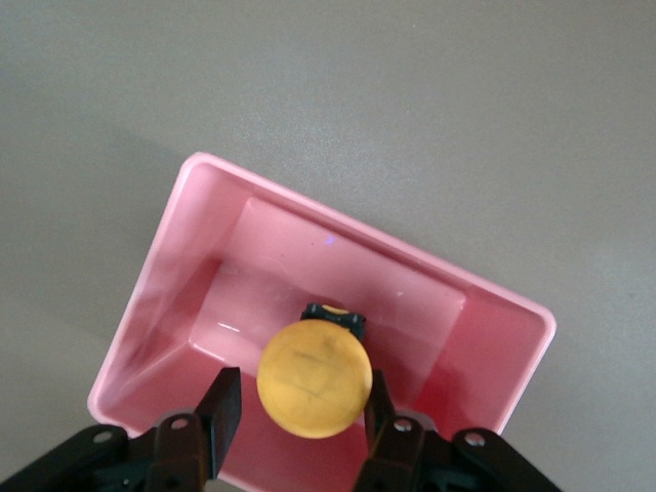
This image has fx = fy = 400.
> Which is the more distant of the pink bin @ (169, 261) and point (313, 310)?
point (313, 310)
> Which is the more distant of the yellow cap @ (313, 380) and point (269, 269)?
point (269, 269)
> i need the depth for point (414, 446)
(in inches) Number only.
4
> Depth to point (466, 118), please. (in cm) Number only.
20
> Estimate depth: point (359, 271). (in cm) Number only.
21
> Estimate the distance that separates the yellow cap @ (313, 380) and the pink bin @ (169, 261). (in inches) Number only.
3
